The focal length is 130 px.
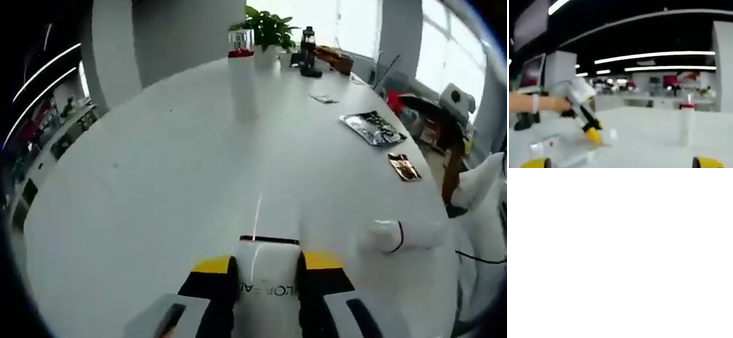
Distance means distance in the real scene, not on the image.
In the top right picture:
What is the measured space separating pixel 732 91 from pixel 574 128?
2.999m

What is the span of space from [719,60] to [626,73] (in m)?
3.458

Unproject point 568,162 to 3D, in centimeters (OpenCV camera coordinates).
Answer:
(-10.4, 14.9, 20.0)

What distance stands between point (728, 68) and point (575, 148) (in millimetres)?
3074

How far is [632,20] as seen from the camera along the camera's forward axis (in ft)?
9.375

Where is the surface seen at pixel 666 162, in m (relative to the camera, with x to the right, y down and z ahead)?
(0.109, 0.179, 0.245)

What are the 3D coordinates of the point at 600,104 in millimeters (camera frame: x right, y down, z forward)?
(-534, 518, 3274)

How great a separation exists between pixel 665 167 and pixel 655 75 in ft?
15.693

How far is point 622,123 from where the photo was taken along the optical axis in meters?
0.652

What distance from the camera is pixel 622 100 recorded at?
3.069m

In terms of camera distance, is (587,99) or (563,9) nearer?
(587,99)

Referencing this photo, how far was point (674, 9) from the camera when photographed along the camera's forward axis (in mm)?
2247

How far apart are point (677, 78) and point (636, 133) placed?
4.474 meters

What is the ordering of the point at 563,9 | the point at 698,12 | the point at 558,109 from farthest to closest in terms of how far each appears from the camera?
the point at 563,9
the point at 698,12
the point at 558,109

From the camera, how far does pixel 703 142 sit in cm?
34.3

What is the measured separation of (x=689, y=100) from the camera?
1.135ft

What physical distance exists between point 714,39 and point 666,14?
4.438 feet

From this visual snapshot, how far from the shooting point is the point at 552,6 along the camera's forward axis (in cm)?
189.0

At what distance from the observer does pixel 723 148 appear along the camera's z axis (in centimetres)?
26.7

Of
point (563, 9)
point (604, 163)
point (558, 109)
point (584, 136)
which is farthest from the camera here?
point (563, 9)

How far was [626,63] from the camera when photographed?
5048 millimetres

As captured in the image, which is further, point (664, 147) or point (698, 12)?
point (698, 12)
